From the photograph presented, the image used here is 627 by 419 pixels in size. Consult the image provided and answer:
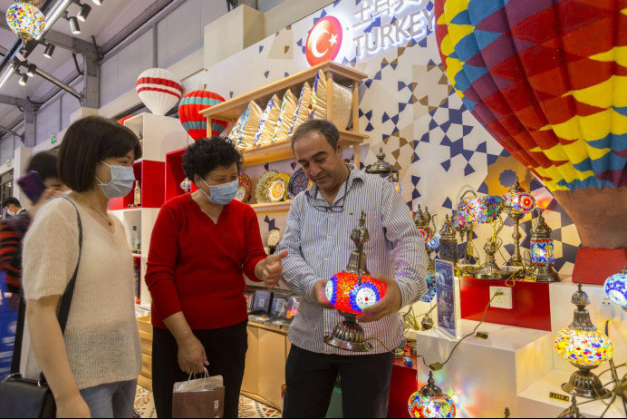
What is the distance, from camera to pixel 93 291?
988 mm

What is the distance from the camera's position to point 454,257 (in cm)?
213

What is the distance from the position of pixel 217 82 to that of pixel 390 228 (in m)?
3.52

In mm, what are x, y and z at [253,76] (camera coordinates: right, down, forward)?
(-568, -1250, 3857)

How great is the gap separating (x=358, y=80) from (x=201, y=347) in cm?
209

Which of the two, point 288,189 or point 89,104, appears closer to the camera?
point 288,189

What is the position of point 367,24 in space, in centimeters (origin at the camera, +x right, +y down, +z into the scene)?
(38, -132, 291)

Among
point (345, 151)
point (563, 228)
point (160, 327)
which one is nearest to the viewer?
point (160, 327)

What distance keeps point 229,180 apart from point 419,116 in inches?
57.8

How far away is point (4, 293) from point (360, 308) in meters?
1.66

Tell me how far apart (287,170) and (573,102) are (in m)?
2.35

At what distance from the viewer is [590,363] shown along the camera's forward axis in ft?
4.65

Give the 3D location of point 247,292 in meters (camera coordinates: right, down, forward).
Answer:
(-0.59, 0.74, 3.65)

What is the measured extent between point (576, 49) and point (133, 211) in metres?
4.60

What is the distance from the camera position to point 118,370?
1.00 metres

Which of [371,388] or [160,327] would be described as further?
[160,327]

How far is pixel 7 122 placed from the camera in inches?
470

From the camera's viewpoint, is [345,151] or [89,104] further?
[89,104]

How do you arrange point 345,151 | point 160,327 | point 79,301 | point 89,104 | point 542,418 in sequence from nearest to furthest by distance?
point 542,418 < point 79,301 < point 160,327 < point 345,151 < point 89,104

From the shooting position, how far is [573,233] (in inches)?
80.8

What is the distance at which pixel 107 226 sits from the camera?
3.61 ft

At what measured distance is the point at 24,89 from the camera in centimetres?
978

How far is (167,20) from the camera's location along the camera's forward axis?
588cm
